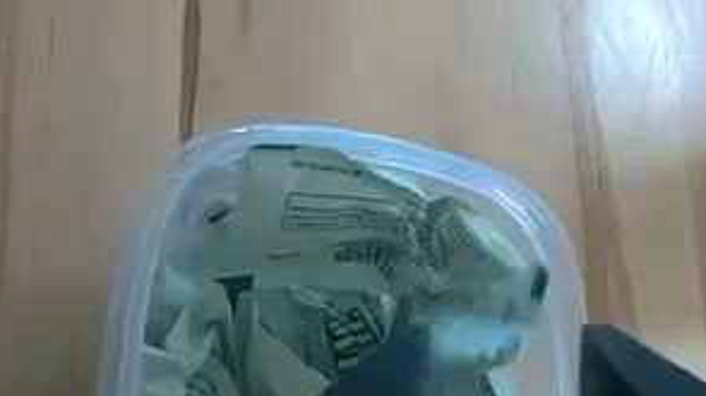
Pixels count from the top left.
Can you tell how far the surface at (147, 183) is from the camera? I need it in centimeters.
17.1 centimeters or so.

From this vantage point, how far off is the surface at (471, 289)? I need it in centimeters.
The depth is 13.3 centimeters.

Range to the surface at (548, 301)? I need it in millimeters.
Its depth is about 139 millimeters.

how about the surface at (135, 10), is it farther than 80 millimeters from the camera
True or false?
true

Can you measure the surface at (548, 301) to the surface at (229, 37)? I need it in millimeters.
About 99 millimeters.

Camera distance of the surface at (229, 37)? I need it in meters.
The camera is 0.189 meters from the surface at (229, 37).

